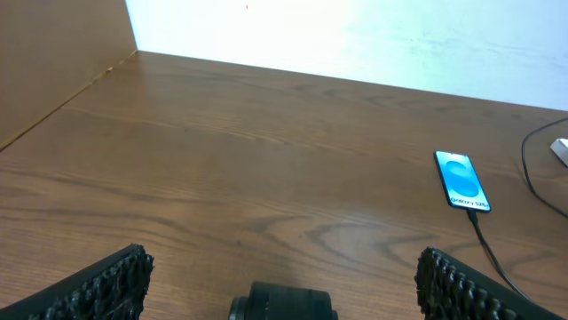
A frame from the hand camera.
From this vantage point, how far off is the spot at pixel (188,238)? Tell me briefly. Looks like 0.441 metres.
From this vantage point, how far off is the spot at pixel (377,154)? Tell me briefly. Looks like 0.622 metres.
From this vantage point, how far off is the spot at pixel (279,194)? Tell me briefly. Looks like 0.520 metres.
From this vantage point, how far off is the spot at pixel (279,65)? Tell me briefly. Looks like 0.868 metres.
From this vantage point, how far off is the spot at pixel (343,196)? Tell me briefly. Looks like 0.527 metres.
From this vantage point, how far off is the spot at pixel (45,41)? Tell me briefly. Looks like 0.591 metres.
I'd like the distance from the camera to the spot at pixel (537,85). Tell me briefly. Its depth is about 0.808 metres.
